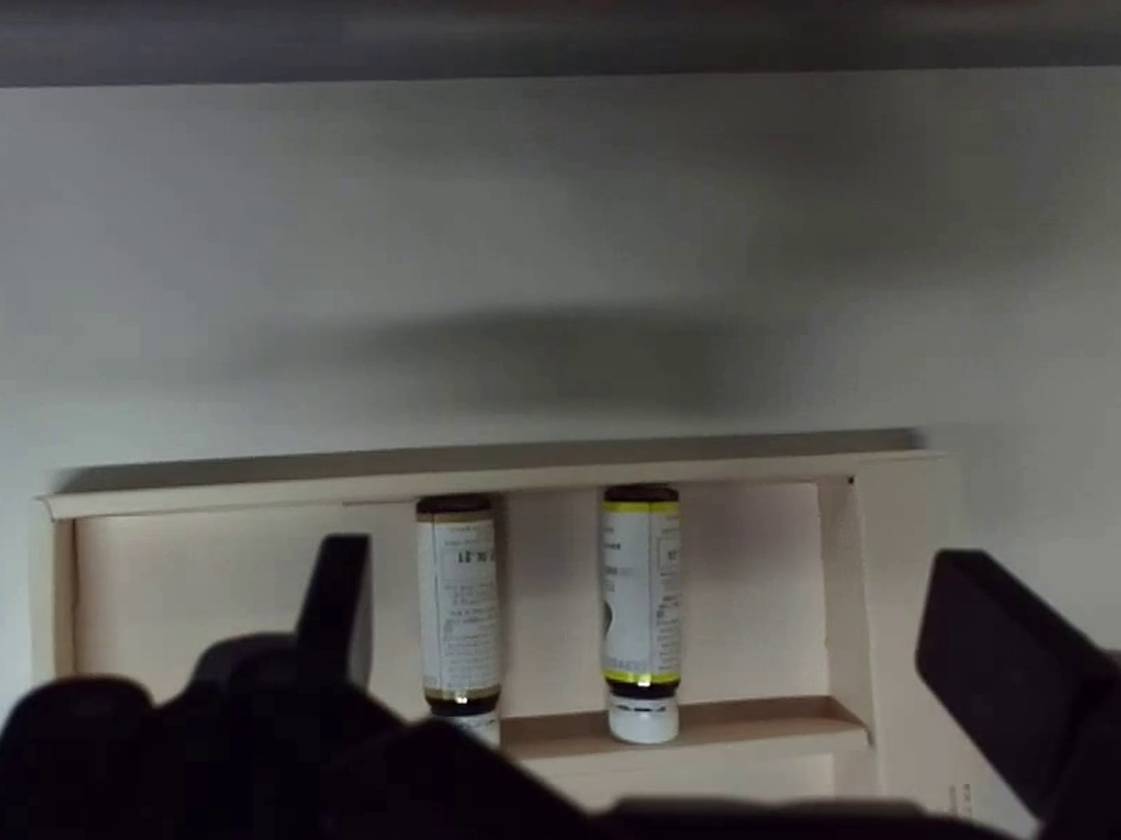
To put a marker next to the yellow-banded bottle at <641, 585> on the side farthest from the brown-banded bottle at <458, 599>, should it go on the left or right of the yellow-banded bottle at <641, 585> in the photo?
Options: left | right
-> right
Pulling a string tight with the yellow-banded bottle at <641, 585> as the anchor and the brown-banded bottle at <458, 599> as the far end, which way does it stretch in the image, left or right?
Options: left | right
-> left
